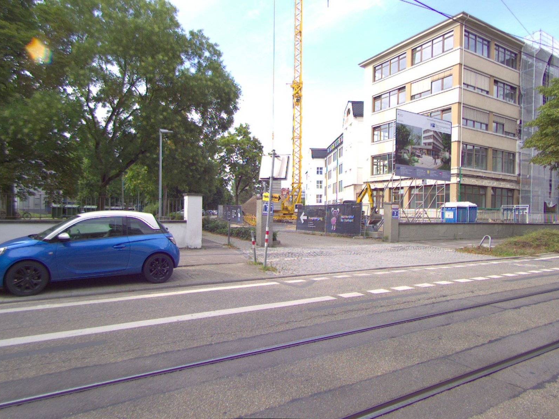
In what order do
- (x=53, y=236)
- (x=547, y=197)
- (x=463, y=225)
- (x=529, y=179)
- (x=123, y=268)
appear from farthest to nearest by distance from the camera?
(x=547, y=197), (x=529, y=179), (x=463, y=225), (x=123, y=268), (x=53, y=236)

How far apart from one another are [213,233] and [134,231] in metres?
10.1

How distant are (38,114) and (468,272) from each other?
1687 centimetres

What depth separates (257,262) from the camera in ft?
31.2

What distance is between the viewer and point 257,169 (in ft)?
31.9

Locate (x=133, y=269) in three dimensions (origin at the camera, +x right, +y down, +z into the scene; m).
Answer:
(-3.00, 1.18, 6.95)

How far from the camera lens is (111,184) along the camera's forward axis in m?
50.2

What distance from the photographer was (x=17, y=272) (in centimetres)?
597

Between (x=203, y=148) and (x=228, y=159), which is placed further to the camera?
(x=228, y=159)

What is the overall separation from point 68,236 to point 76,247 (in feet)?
0.80

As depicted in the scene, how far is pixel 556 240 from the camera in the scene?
682 inches

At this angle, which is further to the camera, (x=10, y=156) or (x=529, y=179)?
(x=529, y=179)

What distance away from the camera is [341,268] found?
966 cm

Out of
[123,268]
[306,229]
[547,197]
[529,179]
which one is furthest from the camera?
[547,197]

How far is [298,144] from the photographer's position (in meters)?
42.7

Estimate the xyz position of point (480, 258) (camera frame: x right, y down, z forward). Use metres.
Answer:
(7.27, 1.70, 12.73)

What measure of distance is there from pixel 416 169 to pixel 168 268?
15967 mm

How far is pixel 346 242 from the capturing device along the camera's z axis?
15780 millimetres

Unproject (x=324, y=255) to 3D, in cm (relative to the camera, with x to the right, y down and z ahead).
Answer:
(155, 153, 1206)

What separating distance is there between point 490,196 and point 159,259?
47.8 meters

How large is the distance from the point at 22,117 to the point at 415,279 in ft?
54.4

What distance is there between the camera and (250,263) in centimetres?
964

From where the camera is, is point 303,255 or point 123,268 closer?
point 123,268
